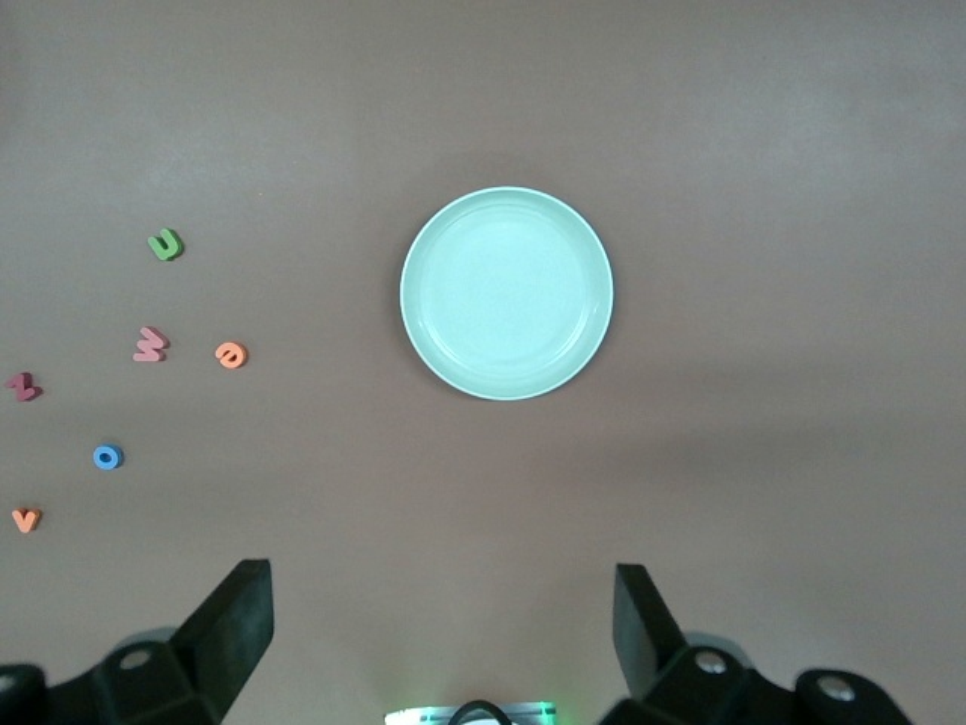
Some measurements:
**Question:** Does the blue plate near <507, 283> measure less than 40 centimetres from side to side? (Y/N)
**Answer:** Y

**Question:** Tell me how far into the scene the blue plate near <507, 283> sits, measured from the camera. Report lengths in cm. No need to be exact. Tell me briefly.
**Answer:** Roughly 56 centimetres from the viewpoint.

